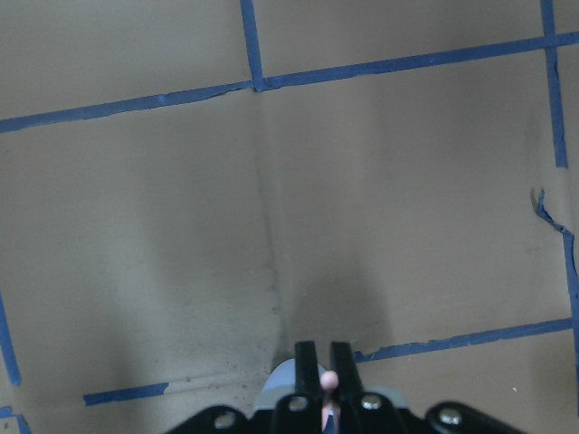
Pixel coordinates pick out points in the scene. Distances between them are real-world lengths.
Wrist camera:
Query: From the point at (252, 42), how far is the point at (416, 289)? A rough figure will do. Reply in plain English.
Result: I'd say 25 centimetres.
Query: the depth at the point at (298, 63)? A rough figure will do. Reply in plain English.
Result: The camera is 34 centimetres from the point at (298, 63).
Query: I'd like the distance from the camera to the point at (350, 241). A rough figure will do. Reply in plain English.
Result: Looks like 35 centimetres.
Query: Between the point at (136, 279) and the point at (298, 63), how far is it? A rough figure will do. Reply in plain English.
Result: 22 centimetres or so.
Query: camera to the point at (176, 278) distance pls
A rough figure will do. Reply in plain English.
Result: Roughly 35 centimetres.
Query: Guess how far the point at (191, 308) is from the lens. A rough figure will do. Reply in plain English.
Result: The camera is 35 centimetres from the point at (191, 308).
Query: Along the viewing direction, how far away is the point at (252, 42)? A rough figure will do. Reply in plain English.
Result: Roughly 34 centimetres.
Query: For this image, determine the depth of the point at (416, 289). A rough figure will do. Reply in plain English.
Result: Estimated at 35 centimetres.
